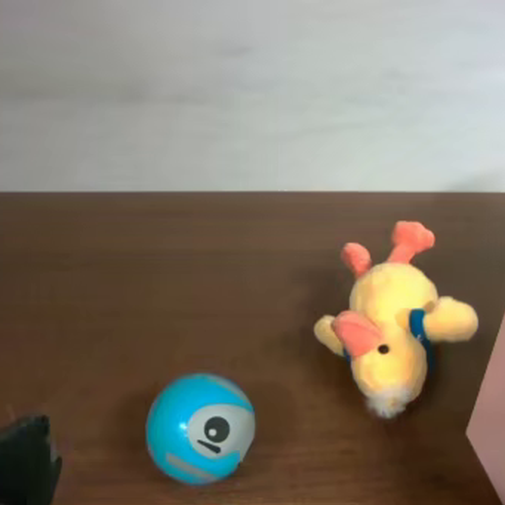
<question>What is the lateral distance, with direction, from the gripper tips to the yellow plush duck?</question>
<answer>Right by 7.4 centimeters</answer>
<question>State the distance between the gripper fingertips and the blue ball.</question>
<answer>15.8 centimeters</answer>
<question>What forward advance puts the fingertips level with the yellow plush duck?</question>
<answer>20.8 centimeters</answer>
